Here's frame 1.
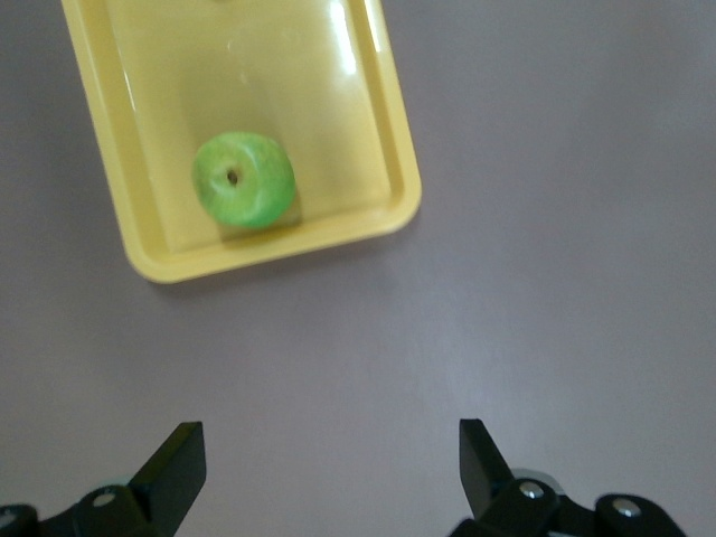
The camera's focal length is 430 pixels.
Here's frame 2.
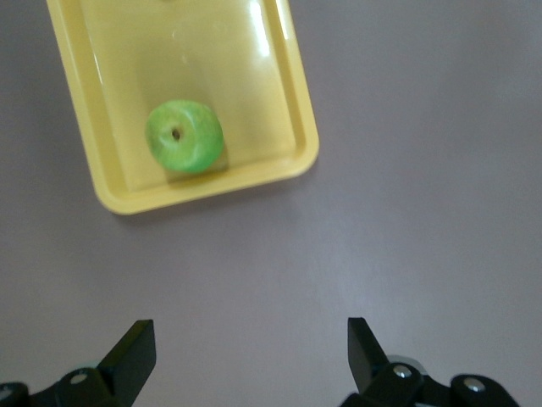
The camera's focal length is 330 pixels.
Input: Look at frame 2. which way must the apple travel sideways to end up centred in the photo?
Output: right
